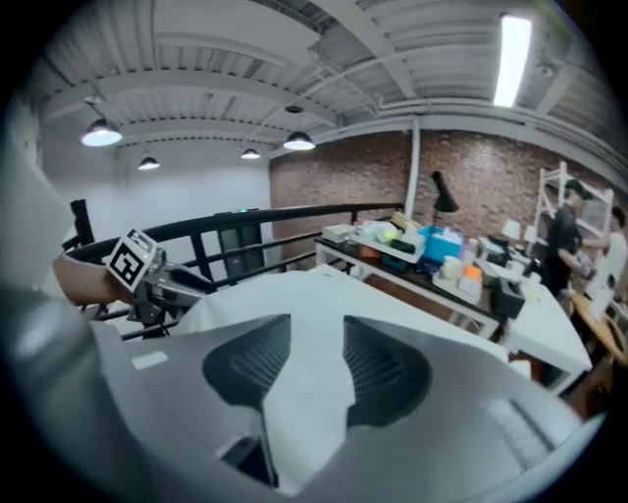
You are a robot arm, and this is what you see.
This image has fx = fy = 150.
depth margin the surface at (259, 193) over the surface at (380, 251): 5.03 m
depth margin the surface at (340, 139) over the surface at (388, 205): 1.04 m
depth margin the surface at (310, 223) over the surface at (428, 276): 3.94 m
distance camera to the surface at (327, 157): 3.50 m
